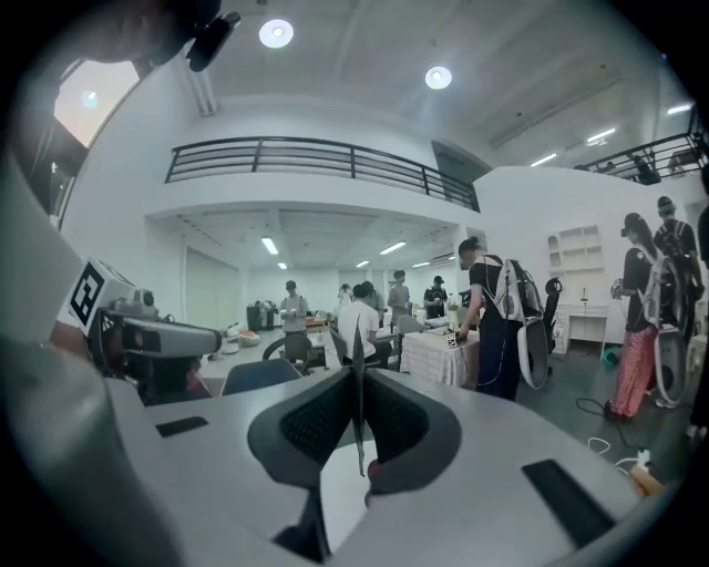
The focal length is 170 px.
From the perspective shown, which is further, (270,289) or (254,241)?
(270,289)

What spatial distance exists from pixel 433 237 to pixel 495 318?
14.534ft

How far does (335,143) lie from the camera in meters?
2.587

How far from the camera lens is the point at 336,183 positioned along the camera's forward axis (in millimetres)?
2378

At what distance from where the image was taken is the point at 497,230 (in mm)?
3225

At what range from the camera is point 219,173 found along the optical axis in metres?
2.043

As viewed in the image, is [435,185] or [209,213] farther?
[435,185]

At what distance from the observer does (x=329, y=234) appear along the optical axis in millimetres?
4242

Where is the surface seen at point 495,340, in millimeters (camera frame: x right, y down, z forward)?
(1018, 385, 1010)

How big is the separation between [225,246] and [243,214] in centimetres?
223.3

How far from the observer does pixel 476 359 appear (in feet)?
4.095

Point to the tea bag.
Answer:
[360, 444]

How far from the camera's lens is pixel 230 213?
8.565ft

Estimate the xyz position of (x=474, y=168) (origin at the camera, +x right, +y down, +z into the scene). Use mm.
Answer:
(4778, -4936, 5196)

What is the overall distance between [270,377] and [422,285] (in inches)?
292.71

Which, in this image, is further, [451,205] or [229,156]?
[451,205]

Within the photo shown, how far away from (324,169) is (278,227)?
1.627 meters

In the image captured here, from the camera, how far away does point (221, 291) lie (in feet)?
15.623
